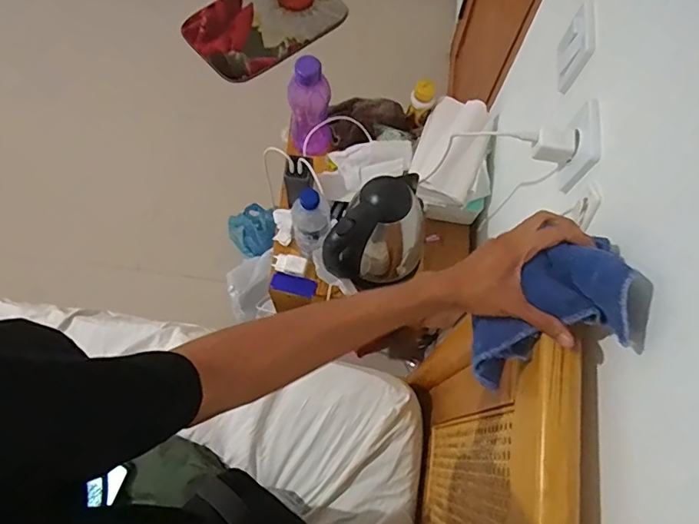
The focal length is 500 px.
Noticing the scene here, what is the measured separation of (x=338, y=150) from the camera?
1027mm

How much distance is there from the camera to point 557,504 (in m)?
0.416

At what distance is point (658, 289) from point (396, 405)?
497 millimetres

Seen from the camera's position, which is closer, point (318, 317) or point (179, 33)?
point (318, 317)

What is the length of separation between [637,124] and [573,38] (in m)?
0.139

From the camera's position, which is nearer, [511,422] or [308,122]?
[511,422]

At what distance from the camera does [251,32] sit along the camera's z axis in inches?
75.31

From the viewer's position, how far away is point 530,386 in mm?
485

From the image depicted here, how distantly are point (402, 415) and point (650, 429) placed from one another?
1.557 feet

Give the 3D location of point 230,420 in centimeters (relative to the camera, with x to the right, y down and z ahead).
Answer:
(-22.0, 29.2, 91.6)

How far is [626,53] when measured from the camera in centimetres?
59.6

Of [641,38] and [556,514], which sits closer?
[556,514]

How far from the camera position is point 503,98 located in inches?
39.85

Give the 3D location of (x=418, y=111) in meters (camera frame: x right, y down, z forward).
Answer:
(0.139, -0.305, 1.007)

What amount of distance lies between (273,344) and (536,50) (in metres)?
0.711

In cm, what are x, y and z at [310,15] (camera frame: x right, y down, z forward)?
(-15.6, -98.7, 199.8)

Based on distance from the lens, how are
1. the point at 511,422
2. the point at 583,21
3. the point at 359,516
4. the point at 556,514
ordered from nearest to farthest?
the point at 556,514
the point at 511,422
the point at 583,21
the point at 359,516

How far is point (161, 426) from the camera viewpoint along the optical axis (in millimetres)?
338

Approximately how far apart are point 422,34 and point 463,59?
35.5 cm

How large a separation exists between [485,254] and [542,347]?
0.102 metres

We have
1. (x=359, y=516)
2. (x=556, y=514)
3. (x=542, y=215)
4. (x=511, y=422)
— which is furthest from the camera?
(x=359, y=516)

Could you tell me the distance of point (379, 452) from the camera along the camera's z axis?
88.6 cm

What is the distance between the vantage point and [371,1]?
6.704 feet
